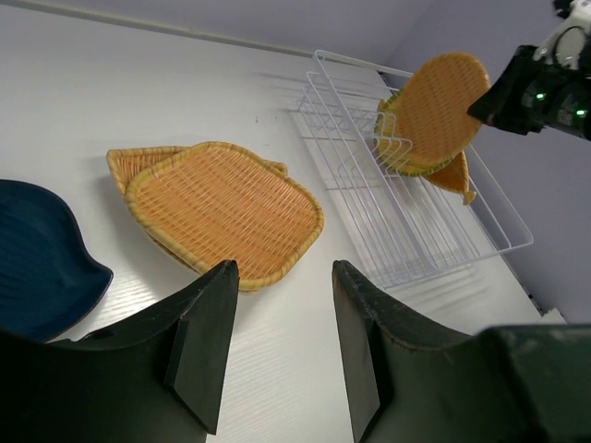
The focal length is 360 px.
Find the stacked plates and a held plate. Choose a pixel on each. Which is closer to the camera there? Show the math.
Stacked plates: pixel (222, 207), depth ≈ 39.5 cm
Held plate: pixel (439, 101), depth ≈ 61.1 cm
Depths: 39.5 < 61.1
Closer: stacked plates
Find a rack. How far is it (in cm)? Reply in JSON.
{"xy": [397, 221], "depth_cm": 64.7}
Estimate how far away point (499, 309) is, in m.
0.67
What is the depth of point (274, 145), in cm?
58.7
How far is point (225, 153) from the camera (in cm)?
44.6
